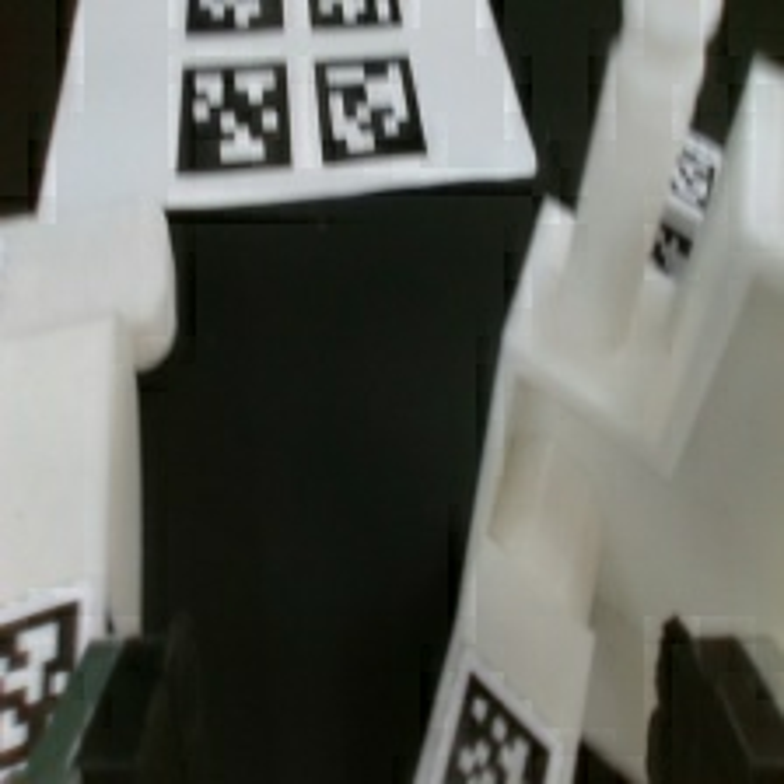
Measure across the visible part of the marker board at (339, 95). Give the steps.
Physical size: about 20.5 cm
Opposite edges: (63, 108), (511, 88)
Size in pixels = sqrt((511 - 63)^2 + (108 - 88)^2) = 448 px
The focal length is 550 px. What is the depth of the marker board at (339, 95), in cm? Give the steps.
Distance from the camera = focal length * physical size / size in pixels = 550 * 20.5 / 448 = 25.2 cm
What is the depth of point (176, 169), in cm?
23.2
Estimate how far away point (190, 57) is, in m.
0.26
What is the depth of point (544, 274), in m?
0.12
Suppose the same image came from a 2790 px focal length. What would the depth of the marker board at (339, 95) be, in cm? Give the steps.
Distance from the camera = focal length * physical size / size in pixels = 2790 * 20.5 / 448 = 127.7 cm
